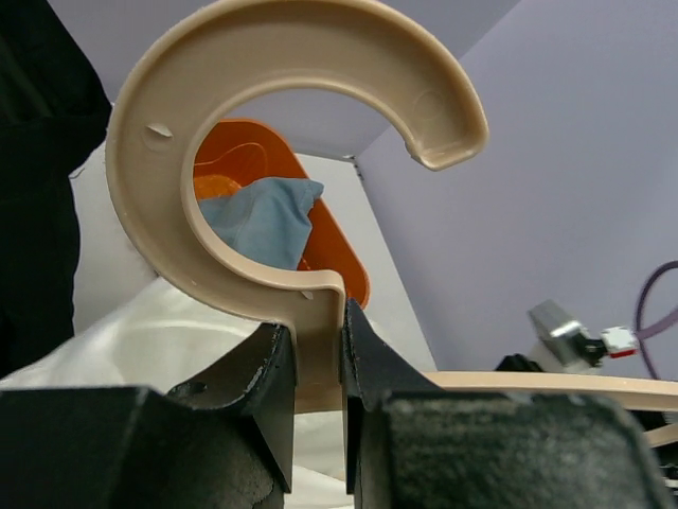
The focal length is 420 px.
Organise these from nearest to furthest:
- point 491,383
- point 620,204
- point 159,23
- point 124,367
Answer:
point 491,383, point 124,367, point 159,23, point 620,204

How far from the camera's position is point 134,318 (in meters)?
0.456

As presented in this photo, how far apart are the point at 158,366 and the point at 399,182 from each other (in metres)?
0.796

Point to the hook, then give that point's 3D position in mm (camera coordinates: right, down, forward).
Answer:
[271,62], at (-15, -44, 93)

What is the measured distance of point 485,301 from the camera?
940 millimetres

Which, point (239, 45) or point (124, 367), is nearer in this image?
point (239, 45)

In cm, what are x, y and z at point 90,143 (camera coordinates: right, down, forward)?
(-21.2, -9.9, 35.5)

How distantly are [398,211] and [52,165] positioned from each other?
853 millimetres

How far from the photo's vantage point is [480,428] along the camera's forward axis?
3.2cm

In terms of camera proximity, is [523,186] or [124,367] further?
[523,186]

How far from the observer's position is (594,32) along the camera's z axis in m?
0.750

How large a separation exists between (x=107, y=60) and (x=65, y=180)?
402mm

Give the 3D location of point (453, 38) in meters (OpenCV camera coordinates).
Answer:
(0.243, -0.457, 0.857)

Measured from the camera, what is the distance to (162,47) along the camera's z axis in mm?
86

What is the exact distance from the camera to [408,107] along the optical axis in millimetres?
102

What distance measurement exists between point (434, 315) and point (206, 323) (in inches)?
26.94

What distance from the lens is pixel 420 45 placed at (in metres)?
0.094

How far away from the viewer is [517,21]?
85.0 cm
